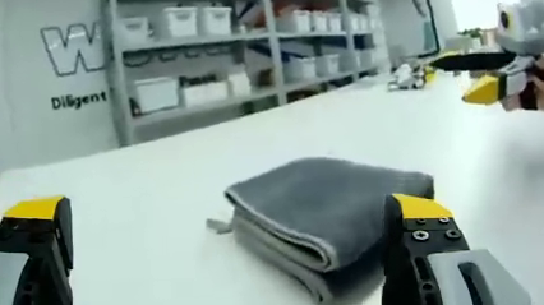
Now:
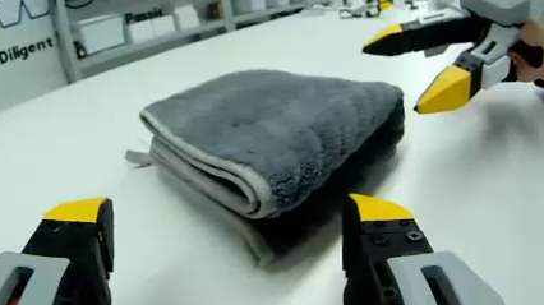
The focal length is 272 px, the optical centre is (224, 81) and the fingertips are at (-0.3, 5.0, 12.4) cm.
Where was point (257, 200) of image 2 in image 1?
[326, 263]
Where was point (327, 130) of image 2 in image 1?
[377, 214]
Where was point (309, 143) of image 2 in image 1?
[363, 219]
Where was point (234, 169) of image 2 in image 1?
[311, 239]
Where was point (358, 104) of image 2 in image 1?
[399, 190]
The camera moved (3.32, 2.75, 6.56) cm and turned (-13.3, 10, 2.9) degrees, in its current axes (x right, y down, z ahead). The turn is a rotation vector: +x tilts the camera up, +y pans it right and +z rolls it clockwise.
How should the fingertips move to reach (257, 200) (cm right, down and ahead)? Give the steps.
Match in image 1: (326, 263)
Lens distortion: too large to triangulate
Depth ≈ 12.8 cm
Right of the camera ≈ 1.7 cm
Down from the camera ≈ 6.0 cm
From the fingertips = (right, down, depth) - fingertips = (1.7, 6.0, 12.8) - (-0.3, 5.0, 12.4) = (2.0, 1.0, 0.4) cm
Between the fingers? yes
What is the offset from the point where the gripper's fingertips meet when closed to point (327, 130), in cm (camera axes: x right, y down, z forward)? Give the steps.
Match in image 1: (377, 214)
Lens distortion: too large to triangulate
Depth ≈ 16.5 cm
Right of the camera ≈ 6.7 cm
Down from the camera ≈ 3.2 cm
From the fingertips = (right, down, depth) - fingertips = (6.7, 3.2, 16.5) - (-0.3, 5.0, 12.4) = (7.0, -1.8, 4.1) cm
Between the fingers? no
